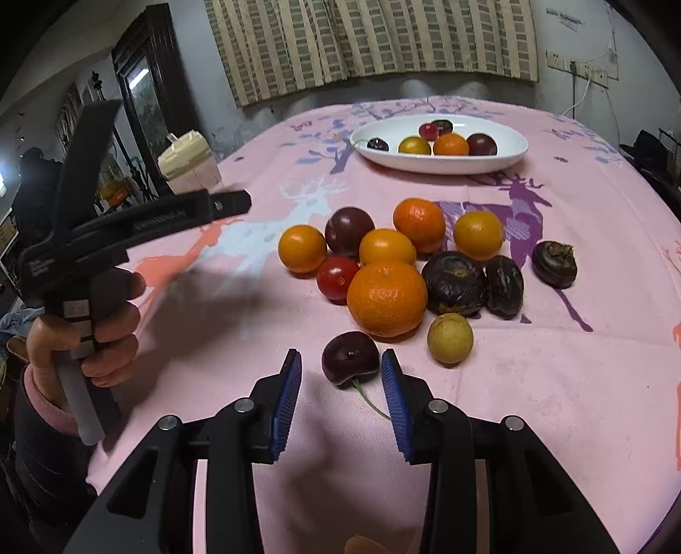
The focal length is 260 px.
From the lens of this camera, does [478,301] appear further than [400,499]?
Yes

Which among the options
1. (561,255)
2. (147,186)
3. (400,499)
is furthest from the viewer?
(147,186)

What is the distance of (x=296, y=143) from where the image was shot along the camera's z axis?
18.43 inches

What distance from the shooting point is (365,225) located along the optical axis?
187 millimetres

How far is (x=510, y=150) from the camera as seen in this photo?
0.272 m

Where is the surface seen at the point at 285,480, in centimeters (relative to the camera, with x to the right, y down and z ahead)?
(-2.8, 9.4, 10.3)

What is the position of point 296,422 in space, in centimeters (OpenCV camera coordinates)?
(-2.4, 7.0, 12.6)

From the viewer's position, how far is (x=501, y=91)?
2.310ft

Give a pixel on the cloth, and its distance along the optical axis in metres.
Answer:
(532, 384), 0.106 metres

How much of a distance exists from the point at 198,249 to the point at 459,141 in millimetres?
327

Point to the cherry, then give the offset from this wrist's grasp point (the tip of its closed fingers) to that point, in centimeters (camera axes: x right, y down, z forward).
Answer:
(350, 358), offset (0.3, -0.4, -0.5)

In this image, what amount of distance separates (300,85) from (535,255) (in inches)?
45.06

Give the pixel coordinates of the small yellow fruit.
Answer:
(450, 338)

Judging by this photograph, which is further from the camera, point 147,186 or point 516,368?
point 147,186

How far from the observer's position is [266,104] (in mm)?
1098

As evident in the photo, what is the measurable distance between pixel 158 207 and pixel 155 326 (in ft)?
0.495

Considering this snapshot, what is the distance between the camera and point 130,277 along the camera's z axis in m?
0.132

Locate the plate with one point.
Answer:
[515,149]

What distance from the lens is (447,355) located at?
0.121m

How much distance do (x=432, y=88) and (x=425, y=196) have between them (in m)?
1.008

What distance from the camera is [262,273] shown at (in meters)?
0.217
